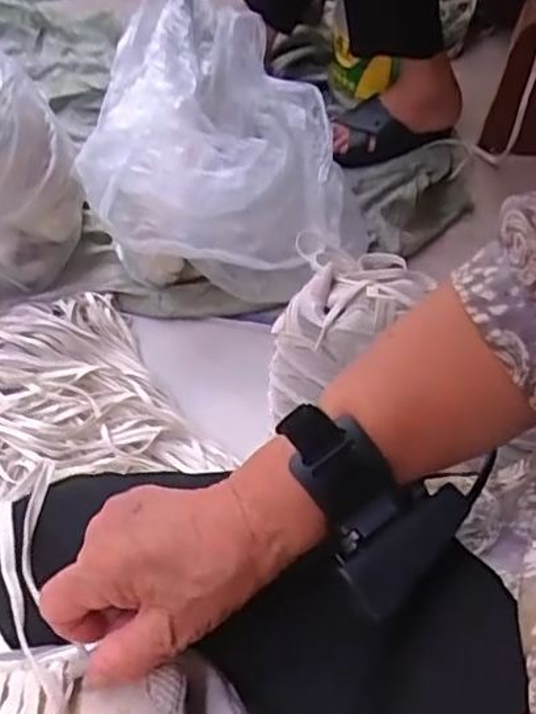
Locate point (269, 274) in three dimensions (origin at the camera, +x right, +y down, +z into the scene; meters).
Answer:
(0.002, -0.110, 0.997)

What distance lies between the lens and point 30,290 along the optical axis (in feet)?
3.40

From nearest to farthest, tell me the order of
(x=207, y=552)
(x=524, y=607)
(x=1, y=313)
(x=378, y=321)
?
(x=524, y=607) < (x=207, y=552) < (x=378, y=321) < (x=1, y=313)

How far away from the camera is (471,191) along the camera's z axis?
124.6 centimetres

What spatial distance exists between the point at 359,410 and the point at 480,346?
5.7 centimetres

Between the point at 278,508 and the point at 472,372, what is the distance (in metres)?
0.10

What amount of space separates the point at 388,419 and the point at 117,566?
13.2 cm

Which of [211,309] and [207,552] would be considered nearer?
[207,552]

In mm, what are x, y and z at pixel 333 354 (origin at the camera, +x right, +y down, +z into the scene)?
(58, -2, 653)

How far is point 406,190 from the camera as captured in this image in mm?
1131

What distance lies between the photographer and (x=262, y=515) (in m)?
0.32

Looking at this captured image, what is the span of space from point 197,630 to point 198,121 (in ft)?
2.75

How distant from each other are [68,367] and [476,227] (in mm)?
667

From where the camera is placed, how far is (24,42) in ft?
4.94

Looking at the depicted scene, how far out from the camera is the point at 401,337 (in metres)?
0.33

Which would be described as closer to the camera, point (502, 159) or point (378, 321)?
point (378, 321)

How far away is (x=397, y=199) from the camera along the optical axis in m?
1.13

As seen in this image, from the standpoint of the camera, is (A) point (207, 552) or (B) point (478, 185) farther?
(B) point (478, 185)

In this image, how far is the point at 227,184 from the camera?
0.94 m

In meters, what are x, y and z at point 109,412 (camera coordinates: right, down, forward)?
(-0.195, 0.068, 0.902)

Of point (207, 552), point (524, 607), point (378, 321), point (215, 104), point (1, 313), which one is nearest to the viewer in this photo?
point (524, 607)

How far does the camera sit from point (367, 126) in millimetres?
1294

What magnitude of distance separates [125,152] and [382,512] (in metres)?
0.73
